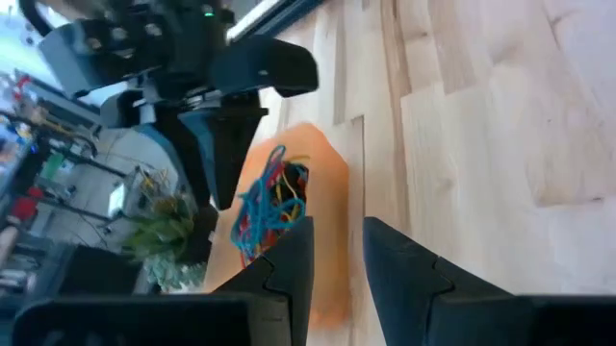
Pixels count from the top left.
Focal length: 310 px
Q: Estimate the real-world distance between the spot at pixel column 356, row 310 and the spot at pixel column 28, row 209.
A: In the real scene, the spot at pixel column 356, row 310 and the spot at pixel column 28, row 209 are separated by 365.0 centimetres, point to point.
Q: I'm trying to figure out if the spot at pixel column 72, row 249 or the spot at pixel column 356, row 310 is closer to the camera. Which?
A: Between the spot at pixel column 356, row 310 and the spot at pixel column 72, row 249, the nearer to the camera turns out to be the spot at pixel column 356, row 310.
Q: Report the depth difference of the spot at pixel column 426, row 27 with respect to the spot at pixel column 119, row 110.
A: From the viewpoint, the spot at pixel column 426, row 27 is farther than the spot at pixel column 119, row 110 by approximately 9.7 centimetres.
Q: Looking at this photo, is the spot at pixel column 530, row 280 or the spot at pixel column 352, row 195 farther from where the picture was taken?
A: Of the two, the spot at pixel column 530, row 280 and the spot at pixel column 352, row 195, the farther is the spot at pixel column 352, row 195.
